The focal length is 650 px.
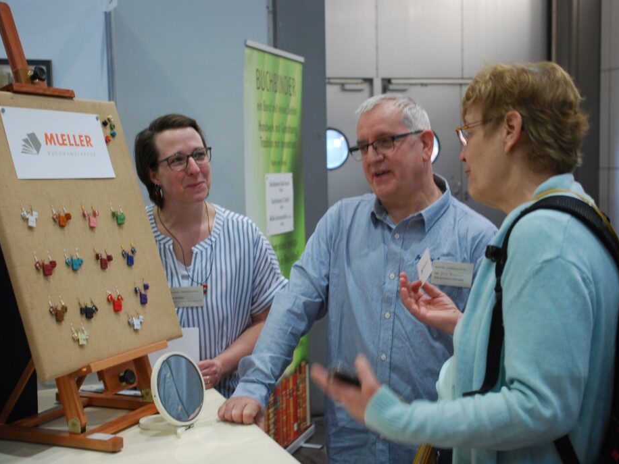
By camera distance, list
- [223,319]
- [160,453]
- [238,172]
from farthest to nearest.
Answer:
[238,172], [223,319], [160,453]

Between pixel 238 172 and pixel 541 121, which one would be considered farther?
pixel 238 172

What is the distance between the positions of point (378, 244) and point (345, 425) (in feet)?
1.89

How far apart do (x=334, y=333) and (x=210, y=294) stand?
471 mm

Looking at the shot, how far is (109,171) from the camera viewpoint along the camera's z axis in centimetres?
180

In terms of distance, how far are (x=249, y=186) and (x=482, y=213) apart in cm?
446

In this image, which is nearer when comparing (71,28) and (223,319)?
(223,319)

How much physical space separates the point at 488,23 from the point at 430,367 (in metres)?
6.07

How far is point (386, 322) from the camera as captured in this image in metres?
2.00

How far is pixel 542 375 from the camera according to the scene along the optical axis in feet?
3.53

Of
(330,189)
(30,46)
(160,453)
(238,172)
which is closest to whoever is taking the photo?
(160,453)

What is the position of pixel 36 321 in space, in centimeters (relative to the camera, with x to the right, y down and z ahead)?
(-62, 20, 147)

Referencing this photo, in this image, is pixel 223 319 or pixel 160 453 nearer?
pixel 160 453

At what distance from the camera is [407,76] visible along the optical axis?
6.88 m

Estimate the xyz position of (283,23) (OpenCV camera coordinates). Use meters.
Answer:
(-0.17, -1.39, 4.32)

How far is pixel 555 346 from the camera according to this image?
1.07 m

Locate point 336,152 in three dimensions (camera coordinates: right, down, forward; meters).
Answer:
(0.27, -0.80, 6.63)

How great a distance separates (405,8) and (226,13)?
3.31 m

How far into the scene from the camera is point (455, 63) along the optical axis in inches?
278

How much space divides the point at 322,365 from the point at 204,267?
2.52 metres

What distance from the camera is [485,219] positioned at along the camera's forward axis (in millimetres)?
2181

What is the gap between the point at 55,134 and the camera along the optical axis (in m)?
1.67

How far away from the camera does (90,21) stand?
11.8 ft
